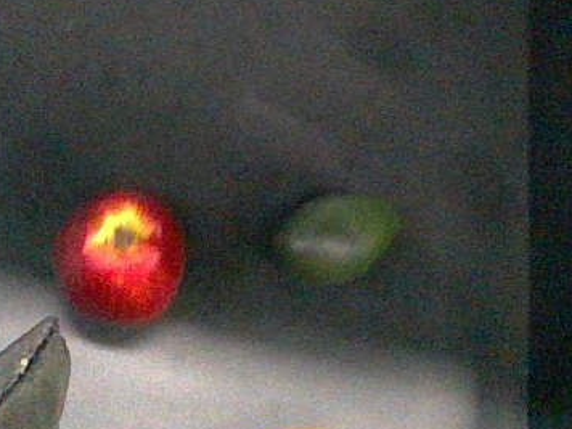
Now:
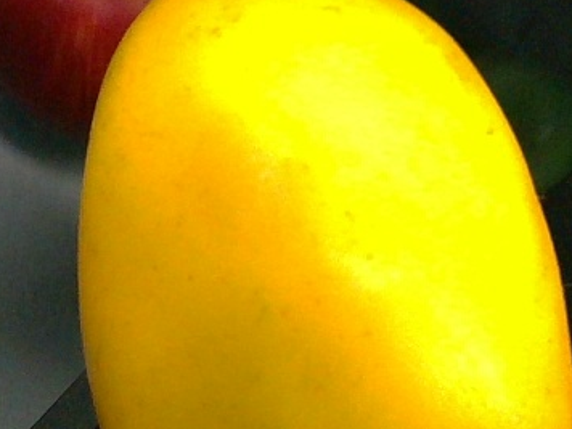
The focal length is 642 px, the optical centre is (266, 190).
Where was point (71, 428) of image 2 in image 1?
on the gripper
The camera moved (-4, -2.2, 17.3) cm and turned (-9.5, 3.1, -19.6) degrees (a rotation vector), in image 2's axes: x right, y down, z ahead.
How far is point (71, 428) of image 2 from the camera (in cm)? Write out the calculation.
In image 1: it moves with the camera, so can't triangulate
Estimated depth ≈ 6.9 cm
